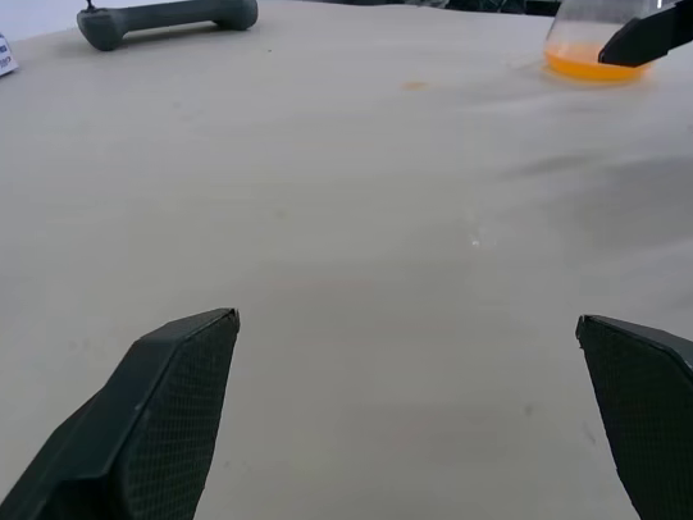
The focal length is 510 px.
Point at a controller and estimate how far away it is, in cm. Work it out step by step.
Position in the image: (105, 26)
Edges: (77, 21), (256, 18)
Size in pixels = √((256 - 77)² + (21 - 18)²) = 179 px
Physical size ≈ 20.0 cm
Distance from the camera = focal length · physical size / size in pixels = 510 · 20.0 / 179 = 57.0 cm
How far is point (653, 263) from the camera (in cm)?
23.7
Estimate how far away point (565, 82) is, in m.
0.469
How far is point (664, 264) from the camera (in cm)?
23.6
